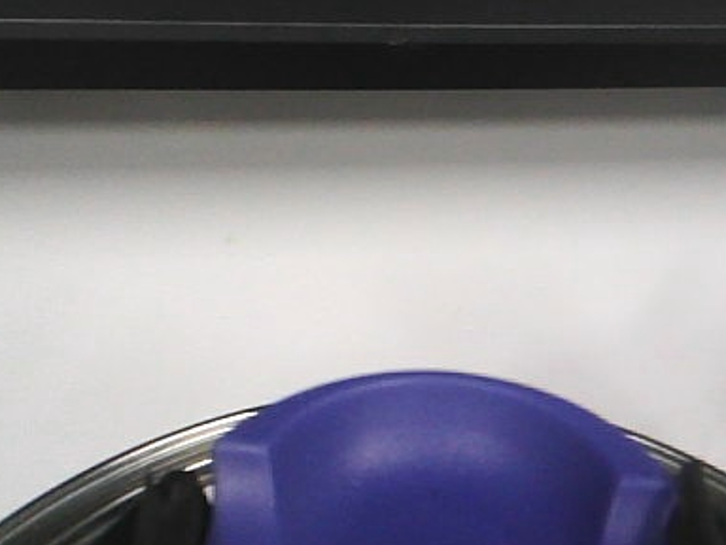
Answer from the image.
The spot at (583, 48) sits 32.2 centimetres from the camera.
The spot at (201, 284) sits 40.7 centimetres from the camera.
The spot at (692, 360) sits 45.2 centimetres from the camera.
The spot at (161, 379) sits 42.1 centimetres from the camera.
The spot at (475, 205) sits 41.1 centimetres from the camera.
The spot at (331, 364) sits 43.0 centimetres from the camera.
